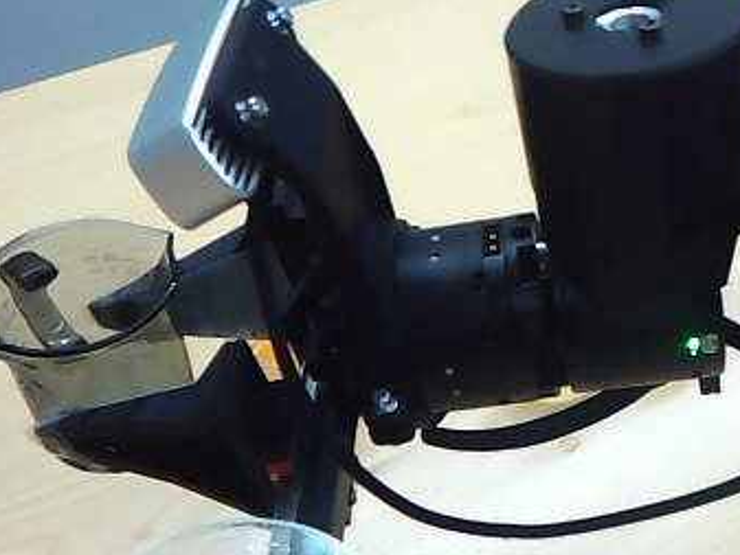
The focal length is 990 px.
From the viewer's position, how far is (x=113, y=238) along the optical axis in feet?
1.075

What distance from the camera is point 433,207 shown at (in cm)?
62.2

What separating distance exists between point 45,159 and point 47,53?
4.224 feet

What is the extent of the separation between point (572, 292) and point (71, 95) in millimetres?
546

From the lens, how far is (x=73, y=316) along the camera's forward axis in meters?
0.316

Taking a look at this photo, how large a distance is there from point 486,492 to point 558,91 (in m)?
0.271

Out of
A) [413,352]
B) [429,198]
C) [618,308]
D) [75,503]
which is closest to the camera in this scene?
[618,308]

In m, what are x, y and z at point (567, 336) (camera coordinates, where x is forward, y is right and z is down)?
(0.277, 0.056, 0.017)

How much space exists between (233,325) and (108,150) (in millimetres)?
401

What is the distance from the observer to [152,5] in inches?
76.17

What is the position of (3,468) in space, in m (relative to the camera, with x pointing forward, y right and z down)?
(0.492, -0.171, 0.091)

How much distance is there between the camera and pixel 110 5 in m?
1.893

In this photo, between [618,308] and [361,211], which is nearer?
[618,308]

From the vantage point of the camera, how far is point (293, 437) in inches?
10.66

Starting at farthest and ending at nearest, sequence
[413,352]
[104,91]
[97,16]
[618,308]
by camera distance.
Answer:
[97,16] → [104,91] → [413,352] → [618,308]

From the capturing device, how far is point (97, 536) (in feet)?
1.506

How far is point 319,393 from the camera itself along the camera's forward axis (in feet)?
0.929

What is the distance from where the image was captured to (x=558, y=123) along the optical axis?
9.32 inches

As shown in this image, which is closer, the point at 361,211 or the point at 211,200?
the point at 211,200

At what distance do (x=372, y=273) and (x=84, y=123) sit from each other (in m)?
0.475

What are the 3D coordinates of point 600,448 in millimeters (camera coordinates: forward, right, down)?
(474, 112, 84)

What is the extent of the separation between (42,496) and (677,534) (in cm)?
29.2

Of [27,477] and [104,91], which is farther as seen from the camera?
[104,91]
